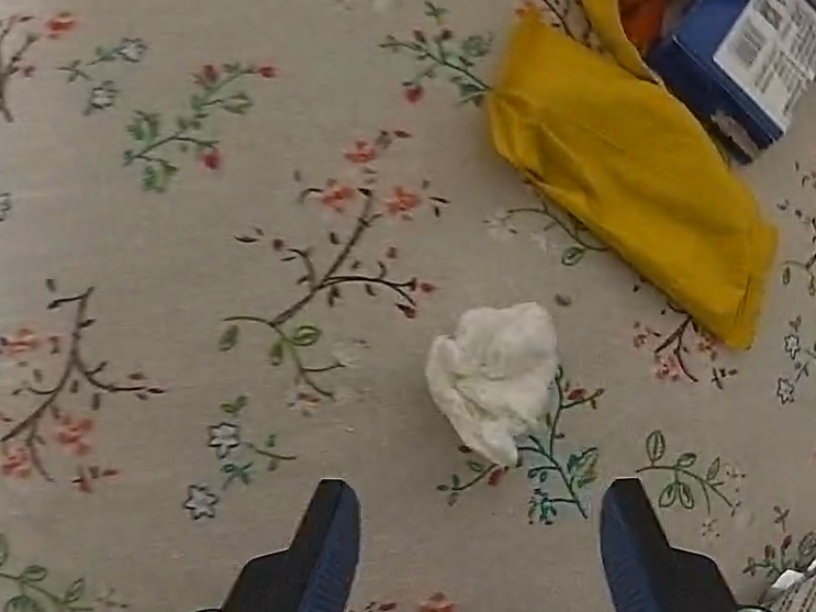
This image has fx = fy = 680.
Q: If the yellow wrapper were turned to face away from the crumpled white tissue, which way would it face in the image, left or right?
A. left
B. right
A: B
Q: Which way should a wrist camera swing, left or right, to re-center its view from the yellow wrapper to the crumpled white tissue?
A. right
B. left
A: B
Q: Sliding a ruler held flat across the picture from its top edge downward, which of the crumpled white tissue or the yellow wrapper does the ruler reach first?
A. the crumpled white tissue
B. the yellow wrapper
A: B
